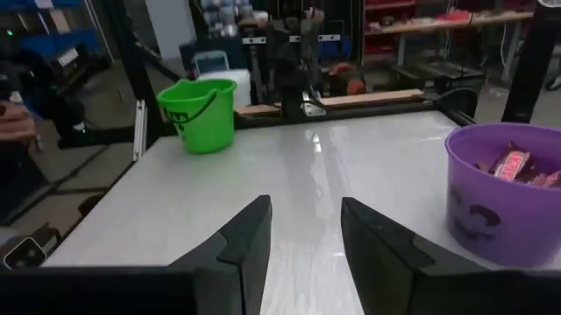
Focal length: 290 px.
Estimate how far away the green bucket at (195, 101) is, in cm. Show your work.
Actual size ≈ 13.3 cm
Edge pixels: (166, 116), (232, 116)
Size in the image = 232 - 166 = 66 px
Distance from the camera = focal length * actual size / size in the image = 290 * 13.3 / 66 = 58.4 cm
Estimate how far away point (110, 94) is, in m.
3.659
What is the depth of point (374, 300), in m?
0.079
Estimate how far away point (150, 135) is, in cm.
73.4
